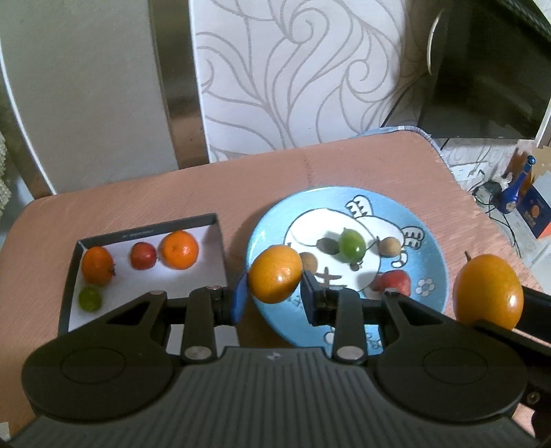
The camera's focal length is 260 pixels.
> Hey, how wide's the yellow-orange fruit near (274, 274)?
1.1 in
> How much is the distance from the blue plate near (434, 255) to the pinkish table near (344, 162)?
8.4 in
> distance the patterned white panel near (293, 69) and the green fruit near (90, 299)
18.7 in
